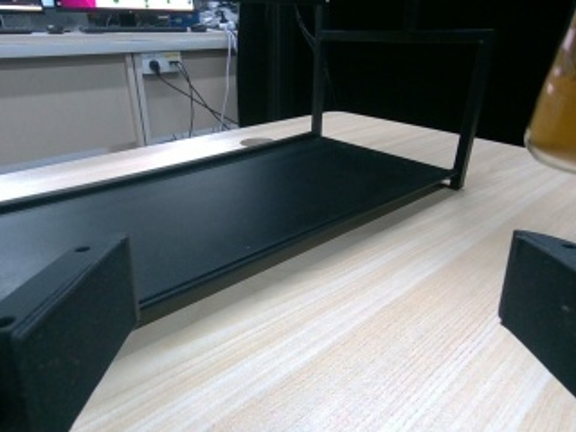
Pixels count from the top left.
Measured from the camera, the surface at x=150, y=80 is 1.614 m away.
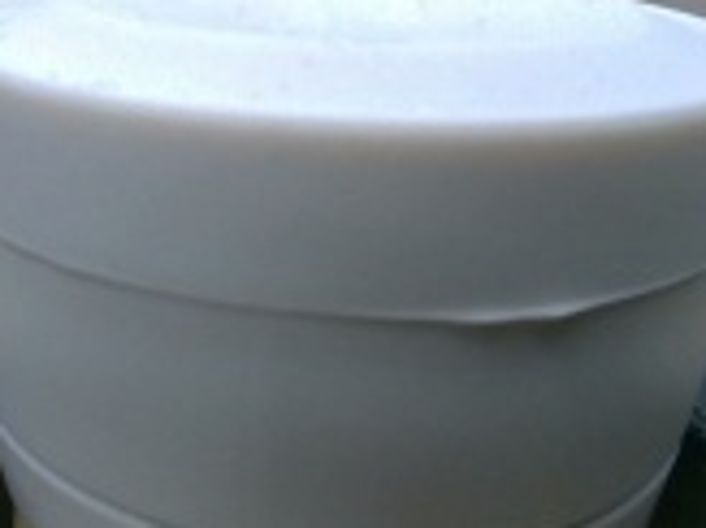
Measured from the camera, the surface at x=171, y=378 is 0.057 m away.
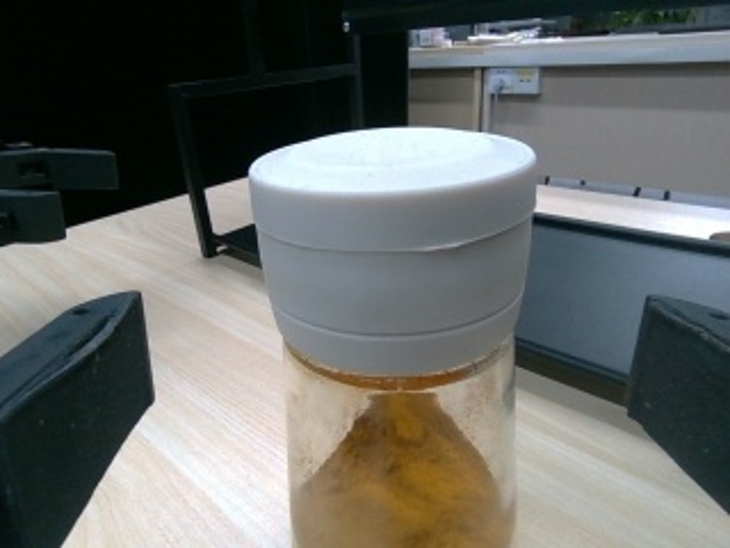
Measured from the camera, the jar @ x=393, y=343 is 0.088 m away.
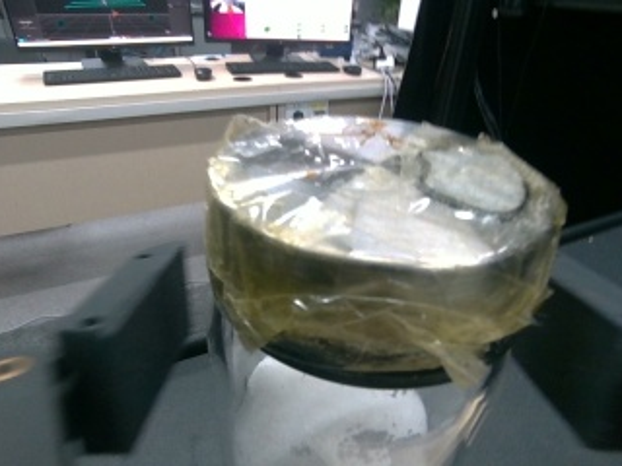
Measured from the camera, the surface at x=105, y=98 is 1.293 m away.
